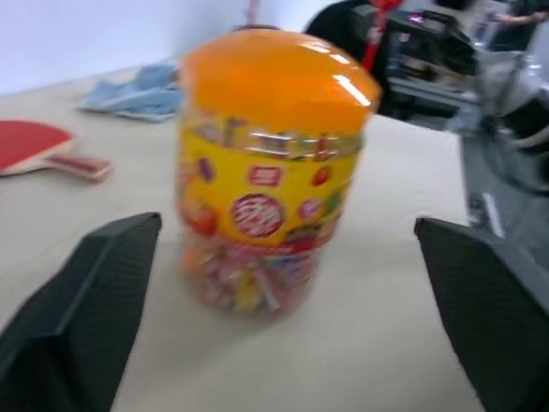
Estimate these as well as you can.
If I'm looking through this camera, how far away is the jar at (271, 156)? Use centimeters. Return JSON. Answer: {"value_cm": 21.2}
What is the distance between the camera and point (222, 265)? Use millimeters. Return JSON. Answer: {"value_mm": 261}
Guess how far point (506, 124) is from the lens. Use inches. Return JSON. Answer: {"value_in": 14.9}
